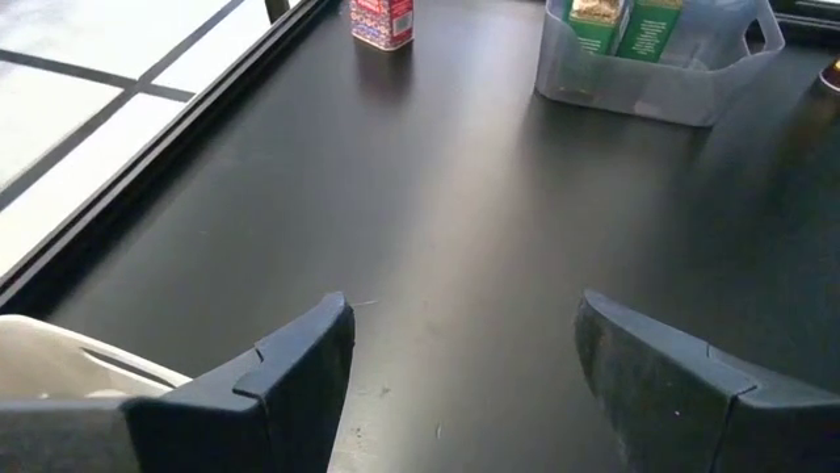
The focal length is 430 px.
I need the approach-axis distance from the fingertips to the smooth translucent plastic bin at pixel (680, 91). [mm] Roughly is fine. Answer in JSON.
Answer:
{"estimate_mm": 316}
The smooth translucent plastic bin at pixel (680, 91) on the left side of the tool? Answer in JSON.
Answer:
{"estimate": false}
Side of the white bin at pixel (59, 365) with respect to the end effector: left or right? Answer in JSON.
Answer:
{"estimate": "left"}
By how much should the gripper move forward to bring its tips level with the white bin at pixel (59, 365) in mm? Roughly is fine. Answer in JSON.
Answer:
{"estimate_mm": 88}
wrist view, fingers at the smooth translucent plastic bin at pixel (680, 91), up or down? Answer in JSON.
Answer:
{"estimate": "up"}
